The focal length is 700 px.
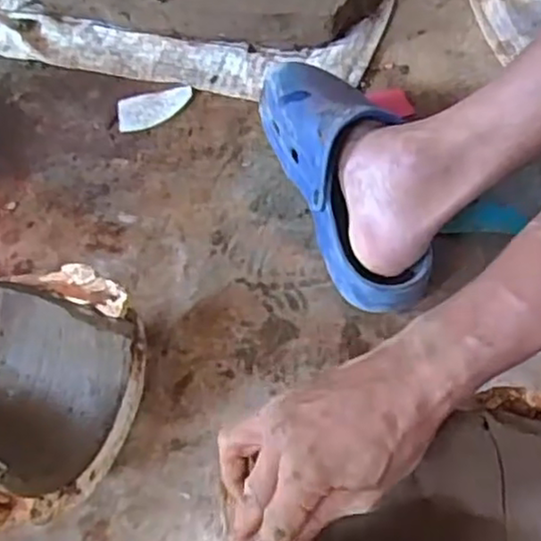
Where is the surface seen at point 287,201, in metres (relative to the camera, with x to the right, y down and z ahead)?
(0.018, -0.070, 0.671)

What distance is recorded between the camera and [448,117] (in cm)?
52.1

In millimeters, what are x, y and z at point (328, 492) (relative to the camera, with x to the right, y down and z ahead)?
(33, 118, 389)

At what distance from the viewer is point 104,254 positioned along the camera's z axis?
0.661m

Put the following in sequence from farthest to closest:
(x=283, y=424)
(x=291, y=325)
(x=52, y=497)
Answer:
(x=291, y=325)
(x=52, y=497)
(x=283, y=424)

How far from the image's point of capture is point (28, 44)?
83.4cm

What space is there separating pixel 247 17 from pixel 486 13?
282 mm

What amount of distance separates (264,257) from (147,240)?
0.376 feet

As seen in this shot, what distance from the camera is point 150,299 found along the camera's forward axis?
2.061 feet

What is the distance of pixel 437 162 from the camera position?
0.518 meters

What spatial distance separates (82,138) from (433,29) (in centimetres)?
41.5

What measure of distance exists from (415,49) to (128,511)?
555 millimetres

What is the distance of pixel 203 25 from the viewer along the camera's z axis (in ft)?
2.550

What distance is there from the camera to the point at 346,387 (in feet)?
1.306

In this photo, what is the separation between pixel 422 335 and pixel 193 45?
1.746 feet

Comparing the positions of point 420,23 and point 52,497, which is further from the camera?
point 420,23

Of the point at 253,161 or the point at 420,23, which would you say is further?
the point at 420,23

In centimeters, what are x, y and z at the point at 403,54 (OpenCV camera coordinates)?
(15.2, -24.7, 76.0)

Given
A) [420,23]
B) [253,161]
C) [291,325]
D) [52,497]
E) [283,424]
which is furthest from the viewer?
[420,23]

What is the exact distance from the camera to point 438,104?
0.718m

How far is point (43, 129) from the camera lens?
2.511 ft

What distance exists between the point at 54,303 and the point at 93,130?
28.2 cm

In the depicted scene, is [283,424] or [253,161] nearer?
[283,424]
